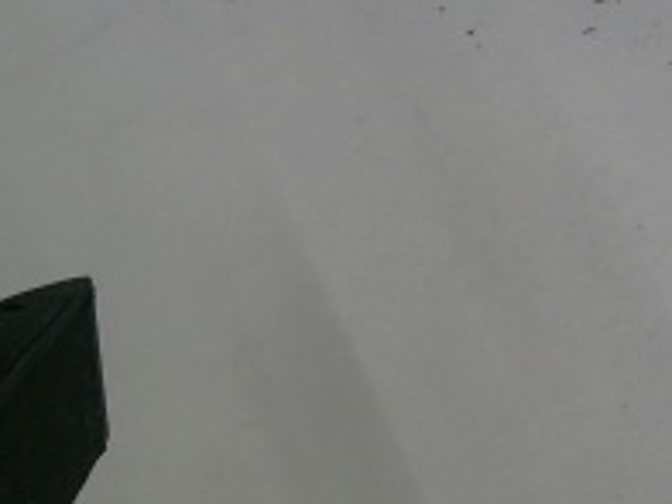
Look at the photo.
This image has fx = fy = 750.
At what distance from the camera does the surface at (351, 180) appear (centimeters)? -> Roughly 24.4 centimeters
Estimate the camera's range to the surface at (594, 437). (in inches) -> Roughly 8.7 inches
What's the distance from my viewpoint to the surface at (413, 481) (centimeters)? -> Roughly 21.9 centimeters
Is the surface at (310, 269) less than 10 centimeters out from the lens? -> No
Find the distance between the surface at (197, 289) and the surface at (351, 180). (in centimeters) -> Roughly 6.1 centimeters
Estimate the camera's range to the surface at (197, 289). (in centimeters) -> Roughly 23.4 centimeters
